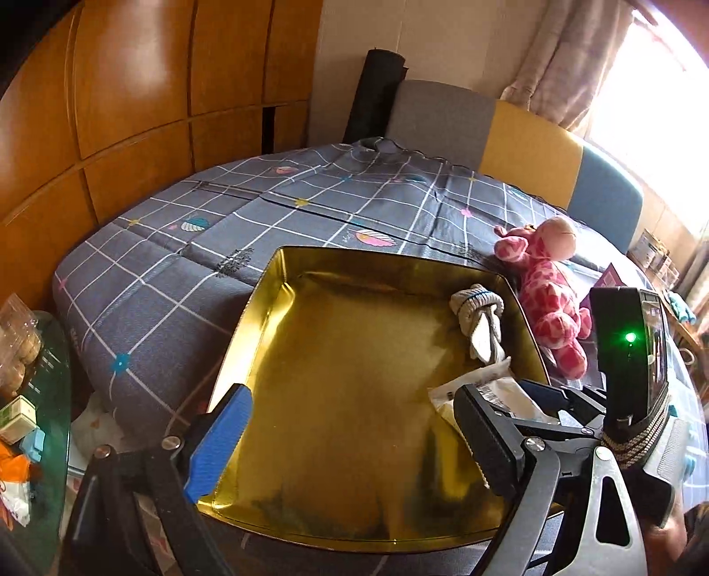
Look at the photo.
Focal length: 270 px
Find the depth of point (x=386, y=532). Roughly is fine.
I'd say 15 cm.
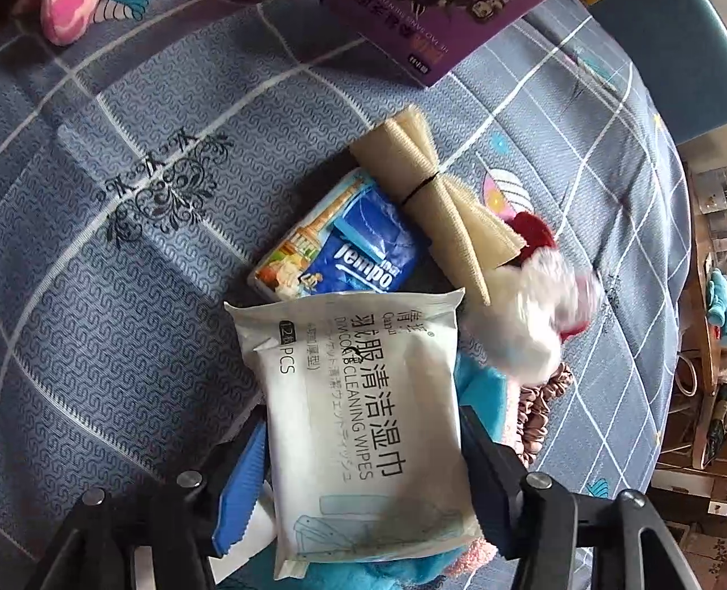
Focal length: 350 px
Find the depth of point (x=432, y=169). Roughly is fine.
I'd say 15 cm.
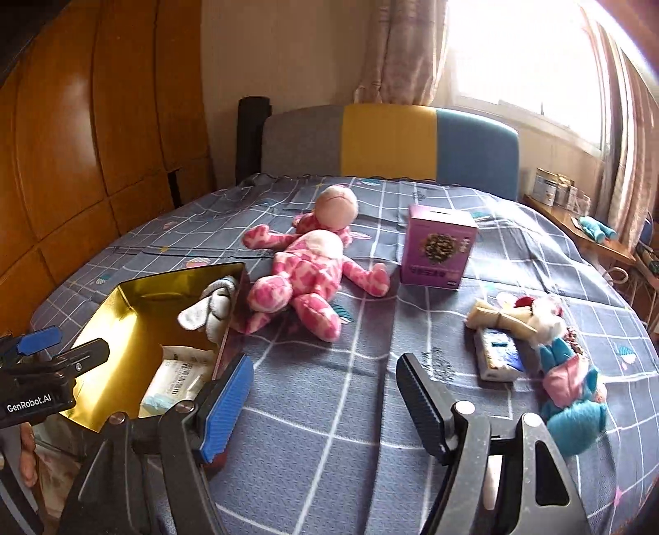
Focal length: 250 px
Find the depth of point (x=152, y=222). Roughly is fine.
I'd say 78 cm.
